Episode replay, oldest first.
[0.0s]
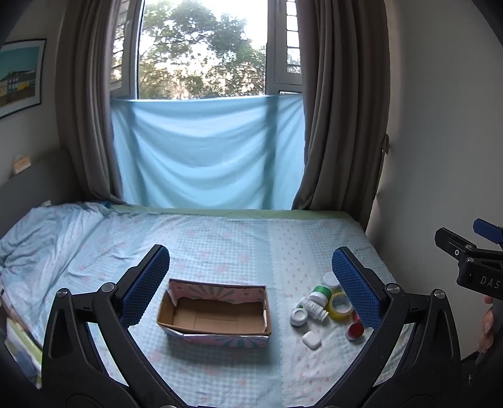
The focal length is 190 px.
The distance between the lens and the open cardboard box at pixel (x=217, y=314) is 0.529 m.
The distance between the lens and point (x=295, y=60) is 0.919 m.
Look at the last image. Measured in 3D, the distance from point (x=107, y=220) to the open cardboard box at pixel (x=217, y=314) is 0.873 m.
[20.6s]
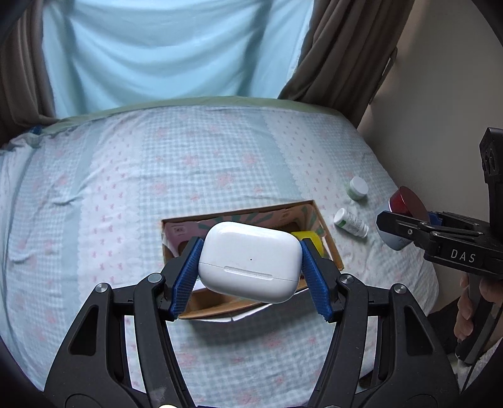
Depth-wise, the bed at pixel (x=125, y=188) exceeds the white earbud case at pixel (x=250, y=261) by 0.326 m.
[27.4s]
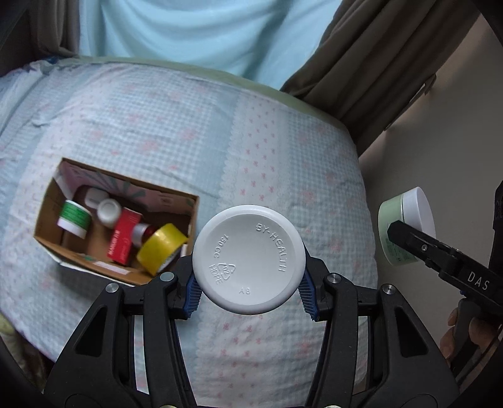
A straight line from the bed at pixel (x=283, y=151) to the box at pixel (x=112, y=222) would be 0.471 m long.
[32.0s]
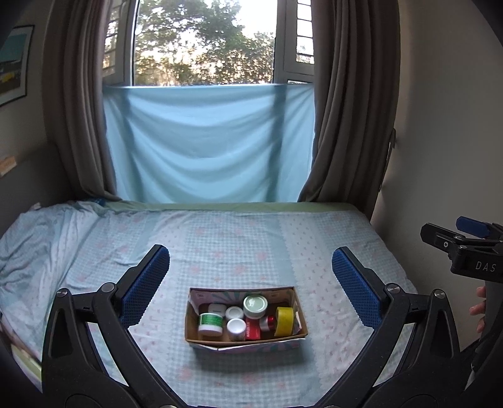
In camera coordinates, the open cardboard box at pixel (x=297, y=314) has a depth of 0.453 m.
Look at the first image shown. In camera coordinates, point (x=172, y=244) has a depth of 0.810 m.
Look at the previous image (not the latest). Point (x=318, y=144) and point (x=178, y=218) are 0.496 m apart.
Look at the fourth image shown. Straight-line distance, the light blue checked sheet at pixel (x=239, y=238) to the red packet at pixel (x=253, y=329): 0.415 m.
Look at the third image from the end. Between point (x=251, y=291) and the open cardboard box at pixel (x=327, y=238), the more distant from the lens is the open cardboard box at pixel (x=327, y=238).
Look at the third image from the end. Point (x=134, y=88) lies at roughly 0.717 m from the camera.
